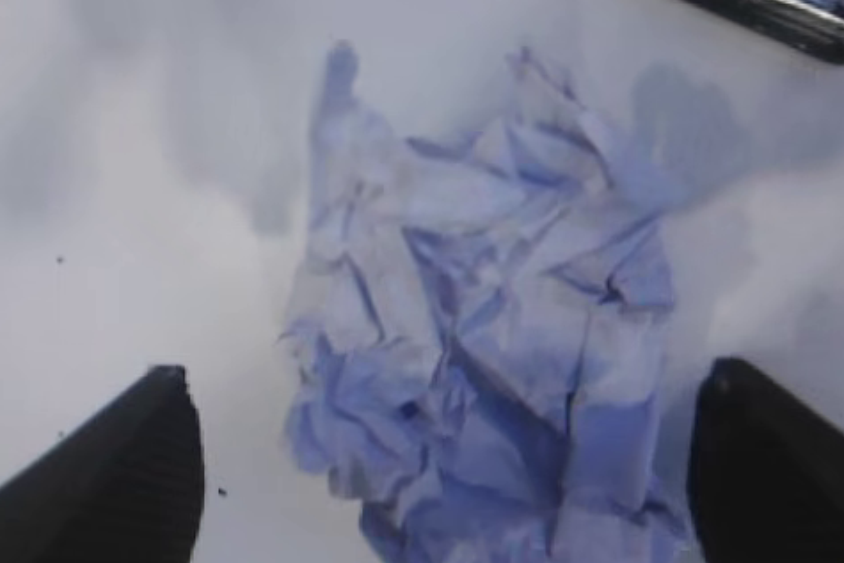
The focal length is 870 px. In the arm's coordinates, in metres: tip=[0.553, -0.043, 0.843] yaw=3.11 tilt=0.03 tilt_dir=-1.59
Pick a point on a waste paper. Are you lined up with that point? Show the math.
Waste paper: at (484, 380)
Where the gripper would land: (441, 385)
Gap right in the picture ≈ 0.006 m
Gap up in the picture ≈ -0.004 m
Picture right, in the arm's axes = (cos(yaw), sin(yaw)) = (cos(3.11), sin(3.11)) = (-1.000, 0.032)
Picture up, in the arm's axes = (-sin(yaw), cos(yaw)) = (-0.032, -1.000)
Move = gap right * picture right + gap up * picture up = 0.006 * (-1.000, 0.032) + (-0.004) * (-0.032, -1.000) = (-0.006, 0.004) m
Target = tip + move = (0.553, -0.043) + (-0.006, 0.004) = (0.547, -0.039) m
Distance to move = sqrt((-0.006)^2 + 0.004^2) = 0.007 m
Lined up (within 0.02 m)? 0.007 < 0.02, so yes
